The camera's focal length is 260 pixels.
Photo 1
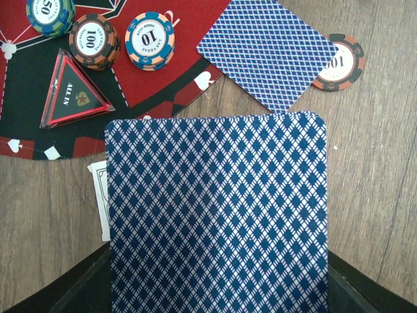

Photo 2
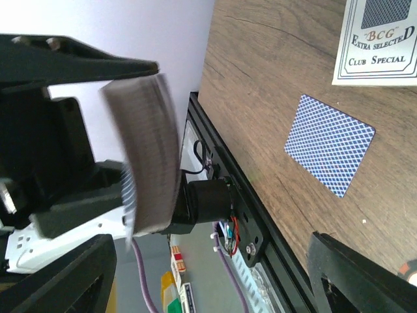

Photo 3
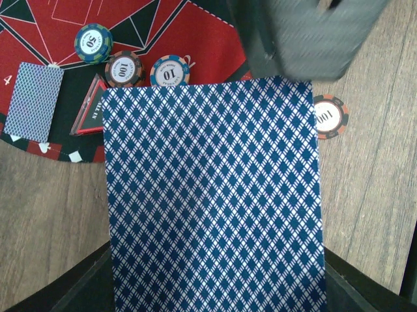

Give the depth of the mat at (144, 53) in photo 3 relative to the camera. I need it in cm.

26.5 cm

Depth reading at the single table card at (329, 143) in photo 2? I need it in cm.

21.6 cm

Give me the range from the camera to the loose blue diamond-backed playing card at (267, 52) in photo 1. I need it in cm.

18.7 cm

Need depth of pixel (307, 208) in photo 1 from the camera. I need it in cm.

6.8 cm

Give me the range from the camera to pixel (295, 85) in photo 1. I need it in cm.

18.5 cm

